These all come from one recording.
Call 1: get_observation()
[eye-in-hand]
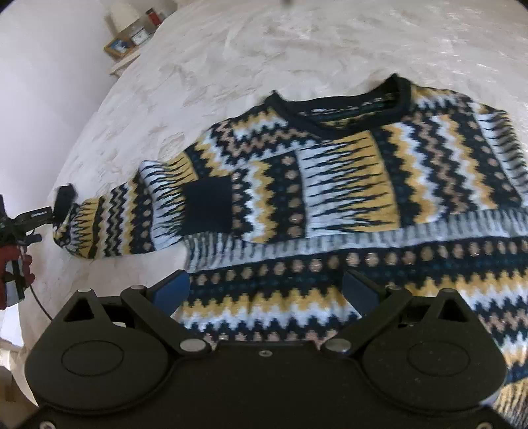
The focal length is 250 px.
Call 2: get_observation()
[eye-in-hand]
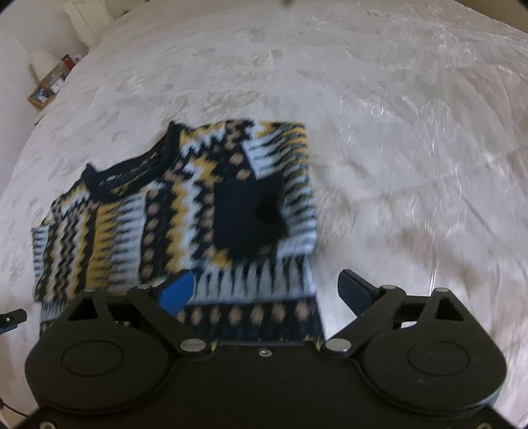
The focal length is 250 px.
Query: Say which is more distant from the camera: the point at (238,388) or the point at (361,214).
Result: point at (361,214)
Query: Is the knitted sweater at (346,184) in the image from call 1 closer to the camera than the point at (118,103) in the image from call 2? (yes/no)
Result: Yes.
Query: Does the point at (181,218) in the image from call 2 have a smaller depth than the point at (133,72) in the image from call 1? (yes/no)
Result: Yes.
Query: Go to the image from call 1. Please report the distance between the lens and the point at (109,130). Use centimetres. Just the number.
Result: 47.7
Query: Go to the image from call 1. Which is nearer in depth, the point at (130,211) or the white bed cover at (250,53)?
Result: point at (130,211)
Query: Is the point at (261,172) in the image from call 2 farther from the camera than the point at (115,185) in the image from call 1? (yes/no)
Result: No.
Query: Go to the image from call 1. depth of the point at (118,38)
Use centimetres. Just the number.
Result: 99.7
